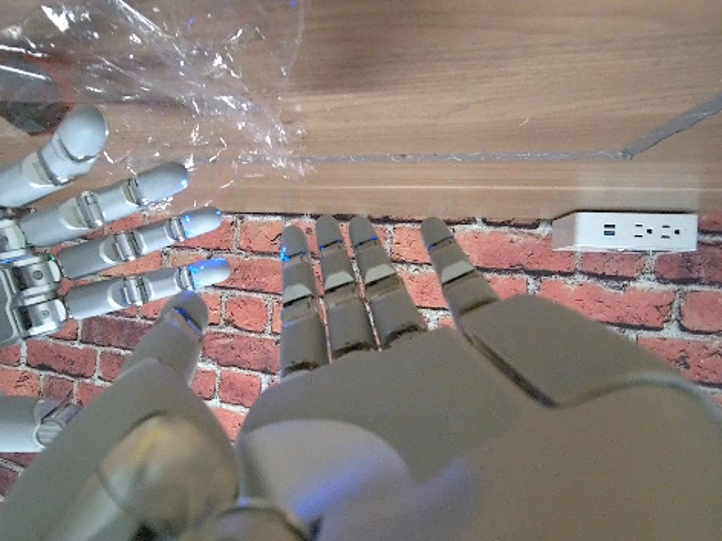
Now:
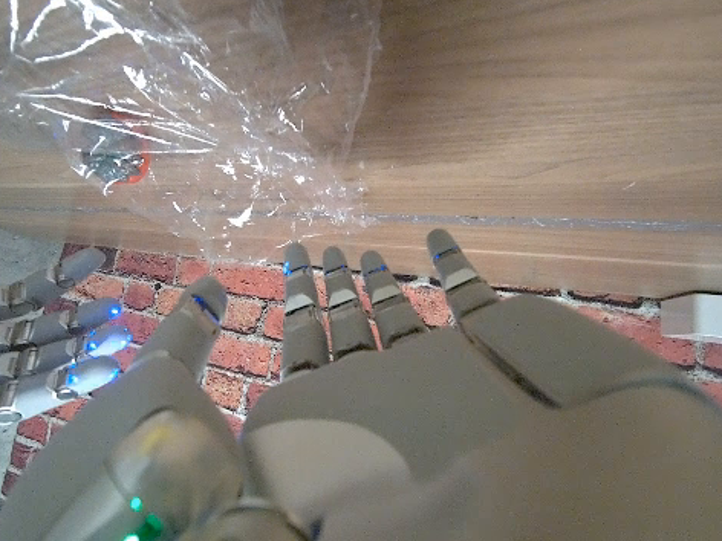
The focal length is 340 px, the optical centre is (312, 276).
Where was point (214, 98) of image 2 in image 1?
[146, 41]
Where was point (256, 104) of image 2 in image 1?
[191, 48]
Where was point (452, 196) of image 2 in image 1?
[382, 136]
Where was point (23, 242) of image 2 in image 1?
out of view
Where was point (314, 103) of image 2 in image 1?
[250, 47]
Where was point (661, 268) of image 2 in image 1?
[551, 192]
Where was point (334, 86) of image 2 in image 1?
[269, 31]
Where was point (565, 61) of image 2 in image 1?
[468, 15]
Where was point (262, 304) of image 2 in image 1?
[207, 254]
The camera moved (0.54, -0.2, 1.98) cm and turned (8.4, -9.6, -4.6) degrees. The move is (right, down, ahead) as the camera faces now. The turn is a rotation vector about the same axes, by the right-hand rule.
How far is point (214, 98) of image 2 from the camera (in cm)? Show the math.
In image 1: (146, 41)
Lens distortion: small, but non-square pixels can throw off triangulation
Estimated depth ≈ 18.6 cm
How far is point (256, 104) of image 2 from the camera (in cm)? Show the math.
In image 1: (191, 48)
Lens distortion: small, but non-square pixels can throw off triangulation
Estimated depth ≈ 18.4 cm
